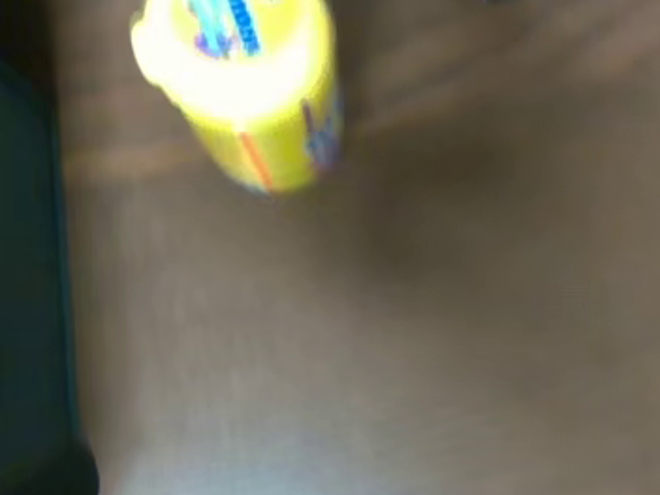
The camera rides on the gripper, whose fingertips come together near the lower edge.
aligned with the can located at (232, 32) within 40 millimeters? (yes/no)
No
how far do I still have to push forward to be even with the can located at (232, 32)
111 millimeters
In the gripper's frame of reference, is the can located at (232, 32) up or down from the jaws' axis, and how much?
Up 57 millimeters
